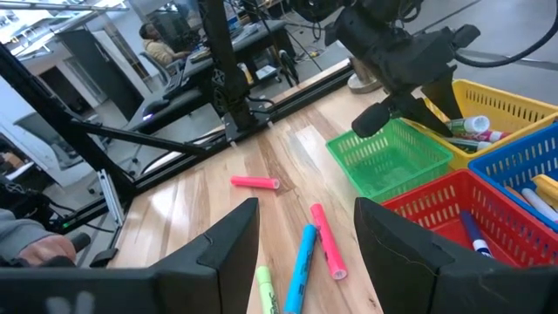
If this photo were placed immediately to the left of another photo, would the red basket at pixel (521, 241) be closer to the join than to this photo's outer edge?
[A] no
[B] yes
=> [B] yes
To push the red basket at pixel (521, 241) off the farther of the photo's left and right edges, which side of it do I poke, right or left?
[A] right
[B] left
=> [A] right
